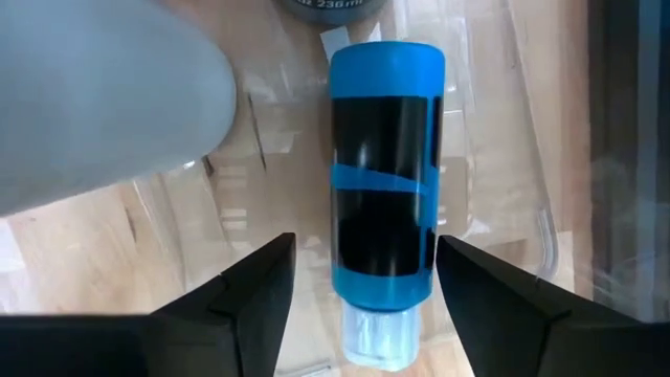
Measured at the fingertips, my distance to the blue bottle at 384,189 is 2.7 centimeters.
